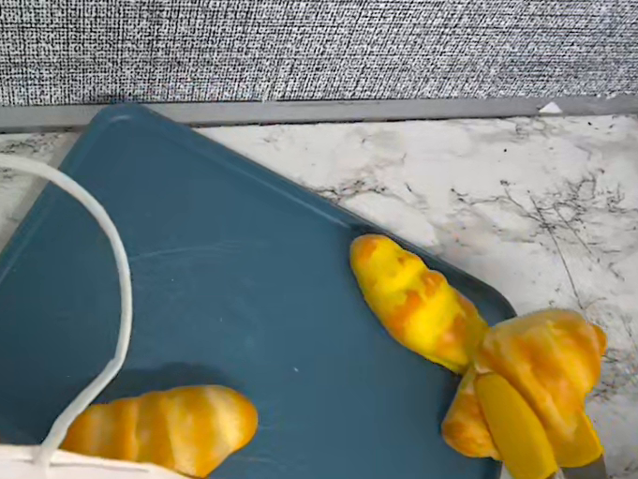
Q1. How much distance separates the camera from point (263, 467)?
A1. 439 mm

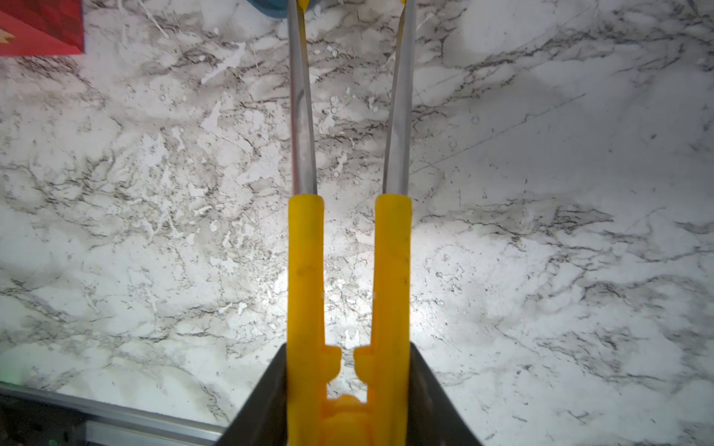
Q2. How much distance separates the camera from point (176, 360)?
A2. 239 mm

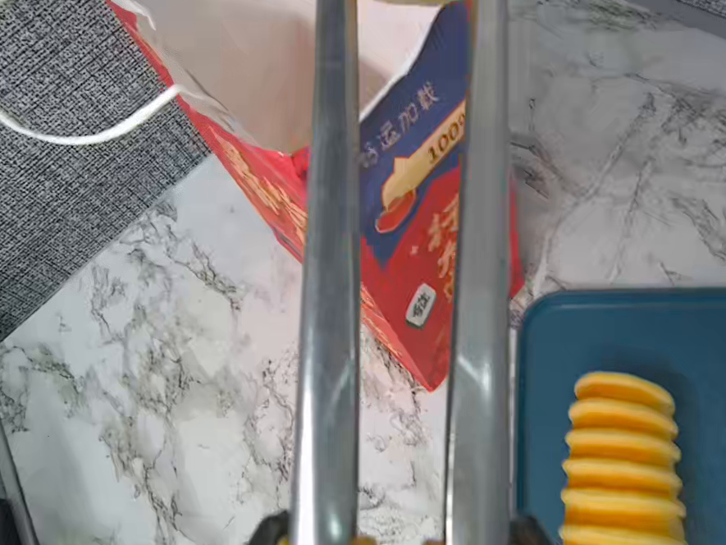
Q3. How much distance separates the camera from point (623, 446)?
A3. 319 mm

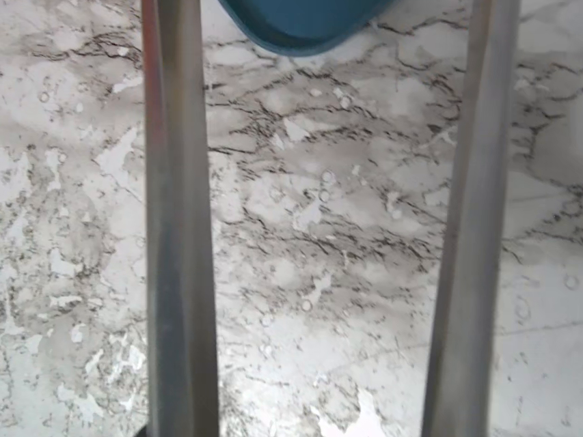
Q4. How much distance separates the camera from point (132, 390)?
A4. 232 mm

